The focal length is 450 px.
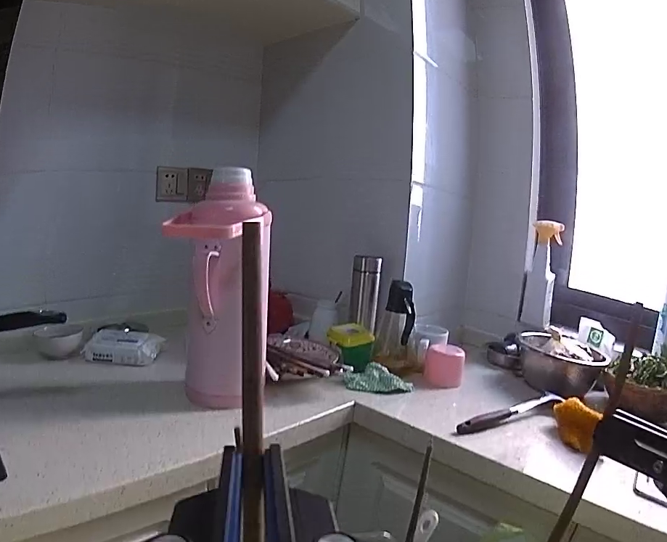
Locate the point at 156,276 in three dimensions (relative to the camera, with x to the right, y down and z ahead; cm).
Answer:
(-44.6, 0.7, 107.6)

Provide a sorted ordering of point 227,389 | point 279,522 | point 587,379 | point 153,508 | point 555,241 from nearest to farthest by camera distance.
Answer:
point 279,522, point 153,508, point 227,389, point 587,379, point 555,241

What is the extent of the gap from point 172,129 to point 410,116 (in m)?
0.58

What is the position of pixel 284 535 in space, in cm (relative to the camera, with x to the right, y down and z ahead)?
(-0.8, 5.1, 7.6)

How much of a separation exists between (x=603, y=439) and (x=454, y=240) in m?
1.00

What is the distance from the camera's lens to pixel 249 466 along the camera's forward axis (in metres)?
0.11

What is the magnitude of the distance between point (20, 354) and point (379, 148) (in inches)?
35.93

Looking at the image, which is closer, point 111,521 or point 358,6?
point 111,521

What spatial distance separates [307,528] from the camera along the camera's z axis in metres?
0.08

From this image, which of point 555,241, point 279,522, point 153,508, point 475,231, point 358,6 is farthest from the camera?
point 475,231

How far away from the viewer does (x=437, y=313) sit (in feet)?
3.69

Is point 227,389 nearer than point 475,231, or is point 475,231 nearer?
point 227,389

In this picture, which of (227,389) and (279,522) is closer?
(279,522)

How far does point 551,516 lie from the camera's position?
1.717ft

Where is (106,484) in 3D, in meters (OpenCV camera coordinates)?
(-0.253, 0.237, 0.416)

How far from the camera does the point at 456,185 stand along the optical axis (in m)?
1.12

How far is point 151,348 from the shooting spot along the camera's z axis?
2.715 ft

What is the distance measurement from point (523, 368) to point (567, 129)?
715mm

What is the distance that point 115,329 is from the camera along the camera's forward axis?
34.76 inches

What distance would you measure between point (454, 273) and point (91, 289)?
91.6 centimetres

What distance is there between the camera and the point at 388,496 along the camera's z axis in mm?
727

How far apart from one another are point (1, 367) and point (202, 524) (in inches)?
34.63

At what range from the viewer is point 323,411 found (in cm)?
69.4
